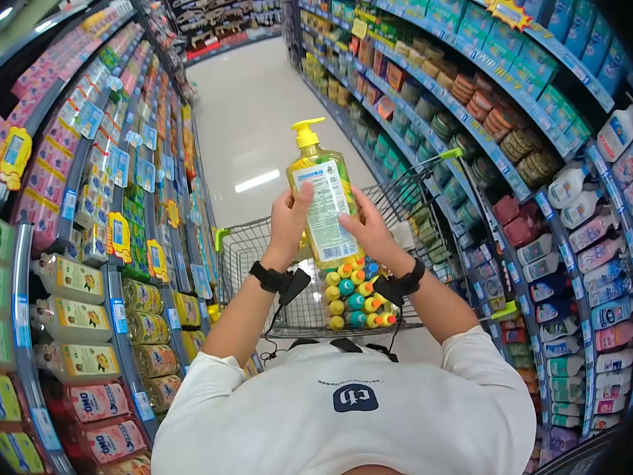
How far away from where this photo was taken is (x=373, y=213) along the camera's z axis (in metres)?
0.397

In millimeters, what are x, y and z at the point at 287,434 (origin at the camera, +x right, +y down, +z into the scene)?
(-24, 191, 178)

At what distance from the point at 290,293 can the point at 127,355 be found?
0.488 meters

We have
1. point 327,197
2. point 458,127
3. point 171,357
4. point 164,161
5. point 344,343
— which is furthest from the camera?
point 164,161

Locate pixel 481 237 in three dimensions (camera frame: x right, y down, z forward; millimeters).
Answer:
(857, 0, 1046)

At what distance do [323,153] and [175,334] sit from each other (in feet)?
2.623

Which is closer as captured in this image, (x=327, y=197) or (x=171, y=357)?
(x=327, y=197)

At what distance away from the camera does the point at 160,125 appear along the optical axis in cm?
124.7

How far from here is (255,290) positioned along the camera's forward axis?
1.240ft

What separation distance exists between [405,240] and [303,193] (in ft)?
1.977

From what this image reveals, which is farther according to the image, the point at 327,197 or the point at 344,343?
the point at 344,343

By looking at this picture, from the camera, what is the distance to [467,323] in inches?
14.40

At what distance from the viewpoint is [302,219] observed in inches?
14.54

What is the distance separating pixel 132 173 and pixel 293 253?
0.935m

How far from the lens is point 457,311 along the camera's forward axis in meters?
0.368

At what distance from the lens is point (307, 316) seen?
1.770 m

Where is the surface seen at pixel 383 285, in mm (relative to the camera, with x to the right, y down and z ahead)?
(127, 90, 439)

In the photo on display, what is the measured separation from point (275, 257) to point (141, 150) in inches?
42.20

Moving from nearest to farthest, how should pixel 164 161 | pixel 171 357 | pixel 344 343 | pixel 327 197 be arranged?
pixel 327 197 < pixel 344 343 < pixel 171 357 < pixel 164 161

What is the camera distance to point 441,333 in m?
0.389

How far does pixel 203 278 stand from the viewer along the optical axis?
1.190 meters

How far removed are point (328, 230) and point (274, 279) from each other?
118 mm
